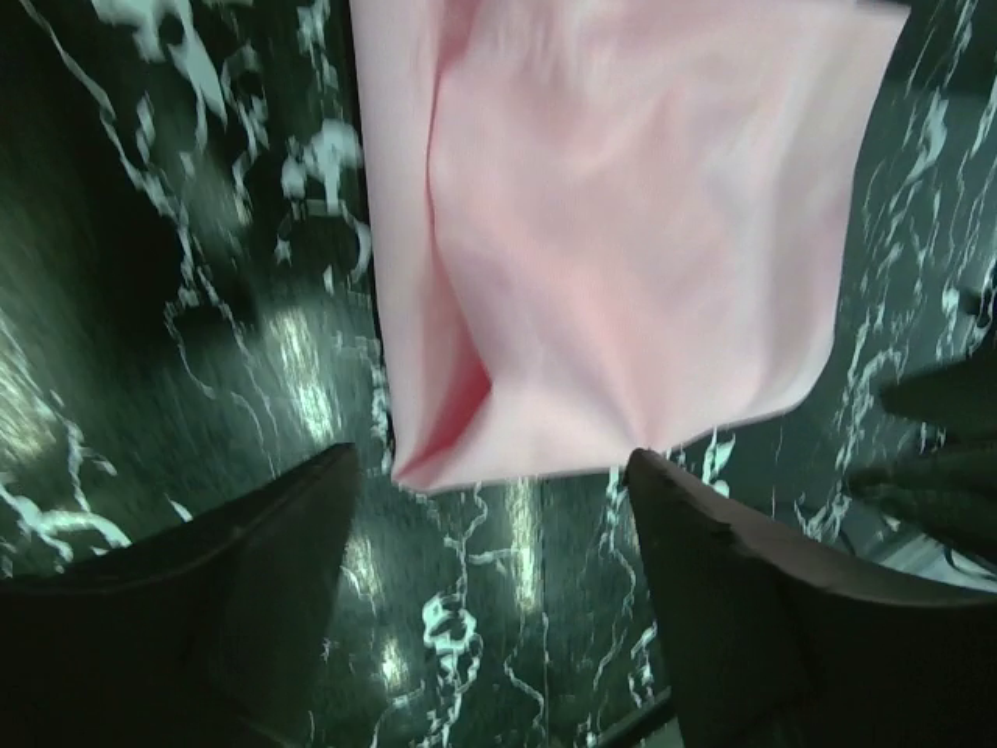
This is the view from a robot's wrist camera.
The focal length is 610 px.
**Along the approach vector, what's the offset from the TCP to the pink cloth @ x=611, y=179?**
about 0.10 m

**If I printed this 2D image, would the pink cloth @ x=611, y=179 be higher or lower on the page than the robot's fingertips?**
higher

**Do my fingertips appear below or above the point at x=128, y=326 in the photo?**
below

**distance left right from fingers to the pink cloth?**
right: 0.04 m

